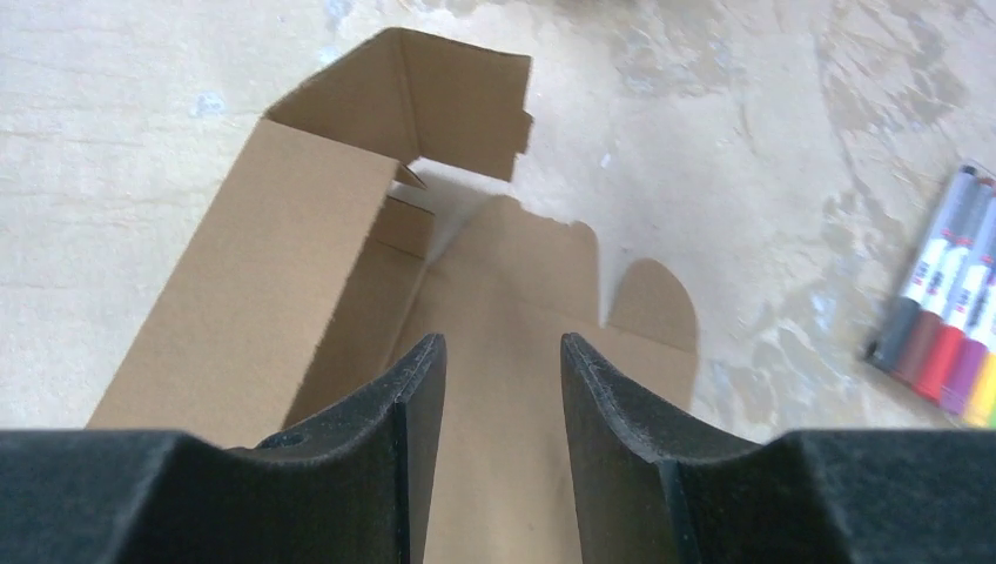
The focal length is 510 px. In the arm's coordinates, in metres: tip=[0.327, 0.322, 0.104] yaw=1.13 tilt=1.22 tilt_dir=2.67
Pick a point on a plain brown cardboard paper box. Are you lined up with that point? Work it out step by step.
Plain brown cardboard paper box: pixel (302, 296)
Where the gripper would land if lowered straight down: (484, 386)
Gap right in the picture ≈ -0.057 m
Gap up in the picture ≈ 0.011 m
Picture right, in the arm's axes = (cos(yaw), sin(yaw)) = (cos(1.13), sin(1.13)) = (0.427, 0.904)
Picture up, in the arm's axes = (-sin(yaw), cos(yaw)) = (-0.904, 0.427)
Move = gap right · picture right + gap up · picture up = -0.057 · (0.427, 0.904) + 0.011 · (-0.904, 0.427) = (-0.034, -0.047) m
Goal = tip + move = (0.327, 0.322) + (-0.034, -0.047) = (0.293, 0.275) m
Length of the move = √((-0.034)² + (-0.047)²) = 0.058 m
Lined up (within 0.02 m)? 0.058 ≥ 0.02, so no
